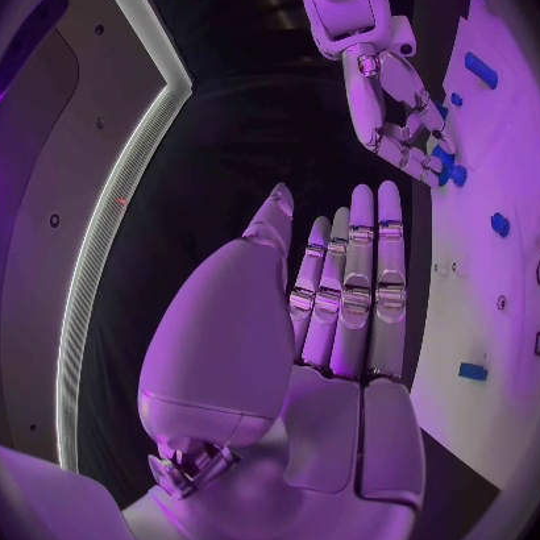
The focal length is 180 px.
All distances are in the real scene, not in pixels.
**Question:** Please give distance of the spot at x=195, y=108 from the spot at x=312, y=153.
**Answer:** approx. 93.9 centimeters

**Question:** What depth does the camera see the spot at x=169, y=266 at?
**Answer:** approx. 71.8 centimeters

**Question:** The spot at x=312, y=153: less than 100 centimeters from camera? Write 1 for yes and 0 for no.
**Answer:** 1

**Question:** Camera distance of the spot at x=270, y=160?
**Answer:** approx. 69.3 centimeters

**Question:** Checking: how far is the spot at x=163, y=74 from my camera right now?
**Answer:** approx. 87.7 centimeters

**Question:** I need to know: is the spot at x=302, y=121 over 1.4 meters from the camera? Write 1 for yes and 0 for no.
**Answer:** 0

